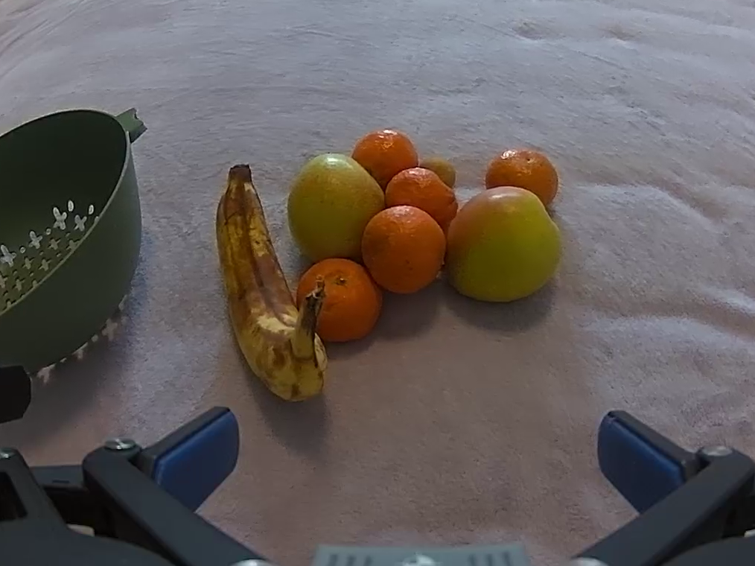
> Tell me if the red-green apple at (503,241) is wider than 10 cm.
no
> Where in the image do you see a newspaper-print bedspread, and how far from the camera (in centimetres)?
I don't see any newspaper-print bedspread in this image.
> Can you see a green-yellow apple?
yes
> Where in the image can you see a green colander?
(18,241)
